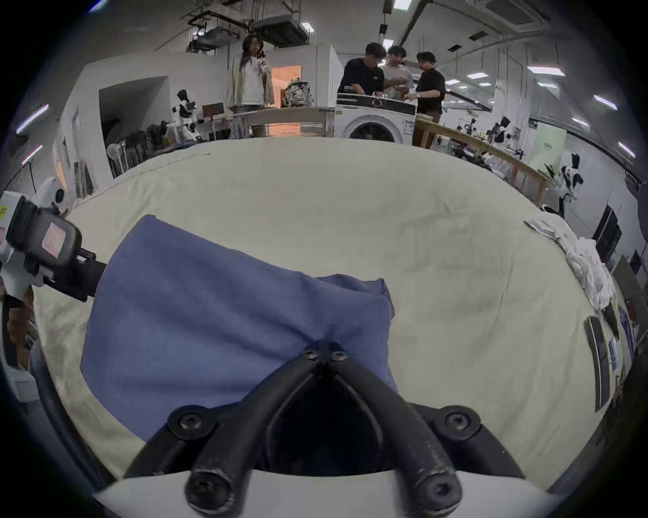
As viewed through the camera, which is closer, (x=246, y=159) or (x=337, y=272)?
(x=337, y=272)

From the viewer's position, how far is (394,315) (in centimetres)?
14.0

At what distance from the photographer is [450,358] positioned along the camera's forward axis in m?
0.112

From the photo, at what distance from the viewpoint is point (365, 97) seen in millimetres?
1004

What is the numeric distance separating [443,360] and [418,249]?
12.0 centimetres

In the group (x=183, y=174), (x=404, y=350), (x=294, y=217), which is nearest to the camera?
(x=404, y=350)

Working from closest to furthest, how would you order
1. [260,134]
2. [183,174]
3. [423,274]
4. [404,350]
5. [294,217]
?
1. [404,350]
2. [423,274]
3. [294,217]
4. [183,174]
5. [260,134]

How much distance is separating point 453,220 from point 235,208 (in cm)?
32.4

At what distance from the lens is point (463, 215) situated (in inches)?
10.28

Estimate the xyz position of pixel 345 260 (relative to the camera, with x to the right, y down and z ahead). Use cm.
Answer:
(2.1, 0.1, 18.1)

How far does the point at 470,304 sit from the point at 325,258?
0.149 metres

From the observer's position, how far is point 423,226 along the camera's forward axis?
0.747ft

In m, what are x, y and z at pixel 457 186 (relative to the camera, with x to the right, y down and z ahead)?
(0.324, -0.175, 0.370)

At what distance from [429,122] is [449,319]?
152.3 centimetres

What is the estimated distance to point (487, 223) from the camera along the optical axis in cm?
25.2

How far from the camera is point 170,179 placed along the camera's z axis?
368 mm

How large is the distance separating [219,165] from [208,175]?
0.071 m

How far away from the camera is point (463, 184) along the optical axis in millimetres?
390

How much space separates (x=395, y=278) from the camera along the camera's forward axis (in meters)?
0.166

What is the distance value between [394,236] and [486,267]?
4.90 inches

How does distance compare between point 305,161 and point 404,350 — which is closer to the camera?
point 404,350

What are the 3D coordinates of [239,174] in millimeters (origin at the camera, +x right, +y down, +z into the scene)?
(-176, -175, 349)

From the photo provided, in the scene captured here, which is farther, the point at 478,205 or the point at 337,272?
the point at 478,205
